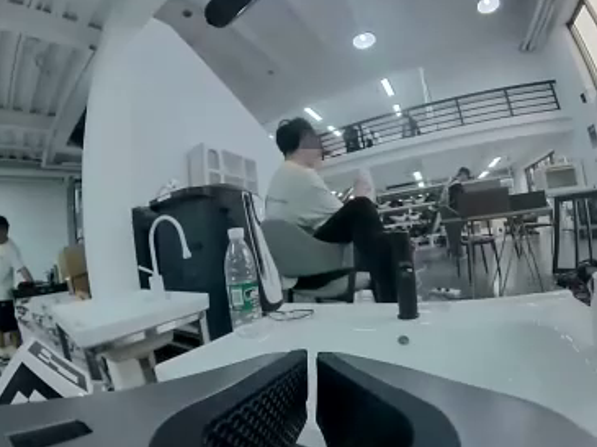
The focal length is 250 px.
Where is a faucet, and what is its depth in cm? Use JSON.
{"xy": [156, 279], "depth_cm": 92.9}
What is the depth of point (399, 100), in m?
5.900
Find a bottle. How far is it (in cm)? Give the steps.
Pixel: (239, 267)
Opposite edges: (234, 228), (247, 323)
Size in the image = sqrt((247 - 234)**2 + (323 - 228)**2) = 96 px
Actual size ~ 19.3 cm
Distance = focal length * actual size / size in the image = 250 * 19.3 / 96 = 50.3 cm
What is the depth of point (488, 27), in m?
3.863
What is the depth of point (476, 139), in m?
4.690
